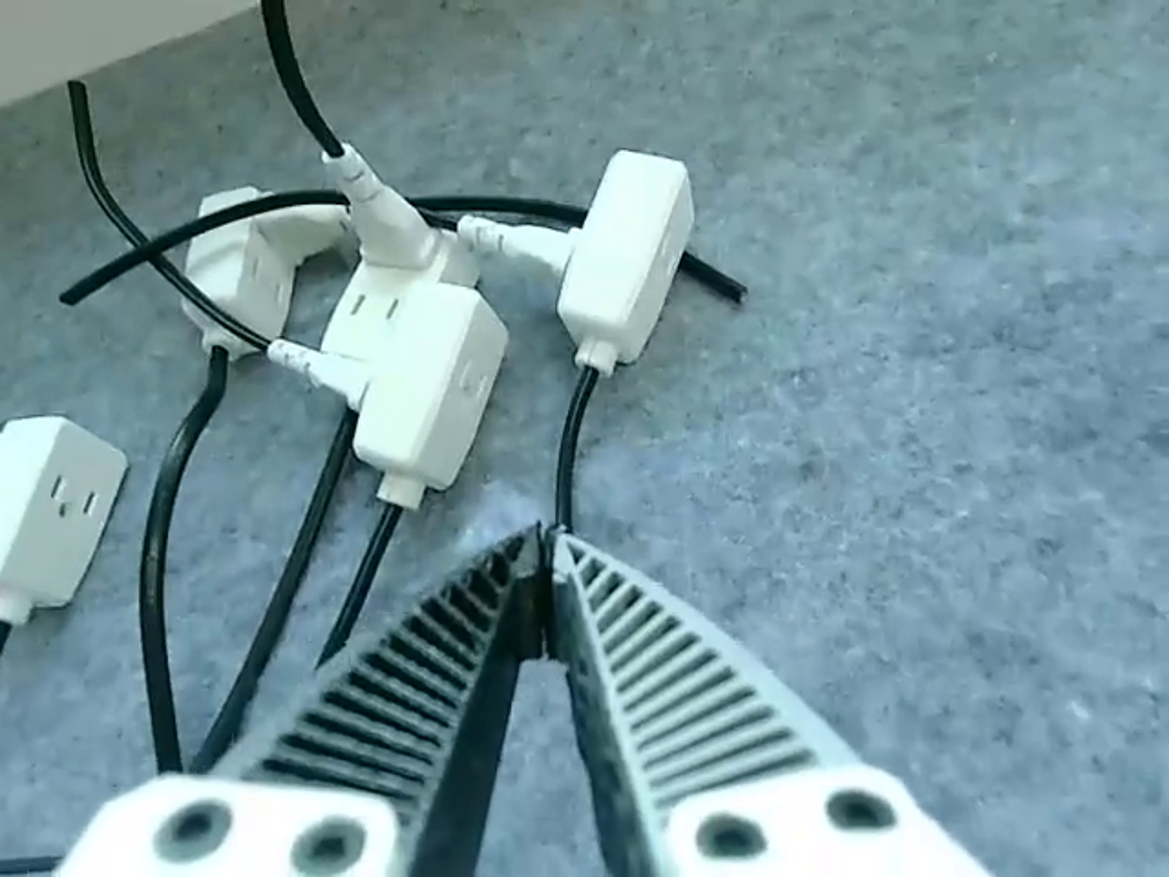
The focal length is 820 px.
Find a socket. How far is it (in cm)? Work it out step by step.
Position in the image: (50, 505)
Edges: (63, 417), (63, 605)
Span in pixels = 605 - 417 = 188 px
Real span ≈ 5.1 cm
Depth = focal length · real span / span in pixels = 820 · 5.1 / 188 = 22.2 cm
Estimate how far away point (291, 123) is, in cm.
32.2
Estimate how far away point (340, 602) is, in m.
0.206
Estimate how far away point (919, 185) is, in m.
0.224
